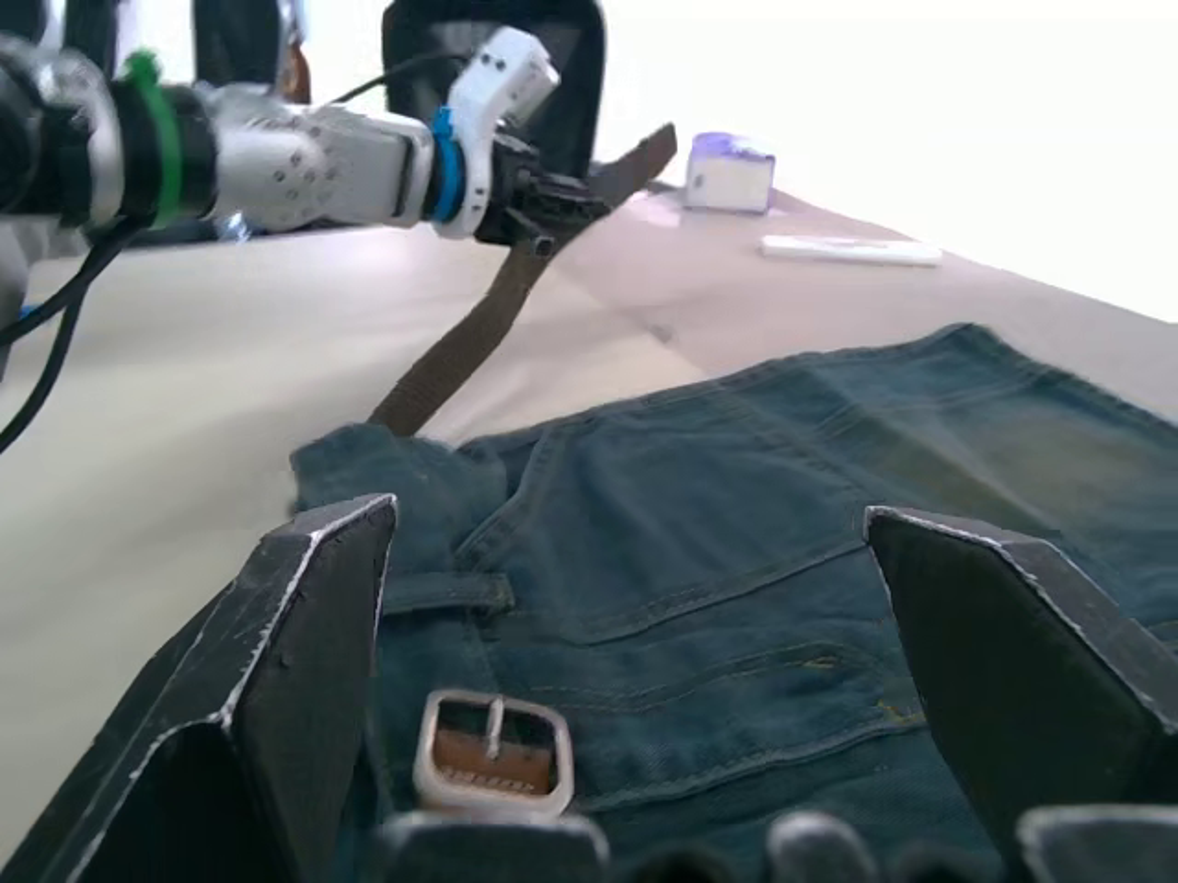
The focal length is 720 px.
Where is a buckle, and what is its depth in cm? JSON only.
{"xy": [485, 773], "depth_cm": 19.3}
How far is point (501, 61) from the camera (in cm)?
38.5
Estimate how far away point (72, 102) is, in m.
0.262
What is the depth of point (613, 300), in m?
0.555
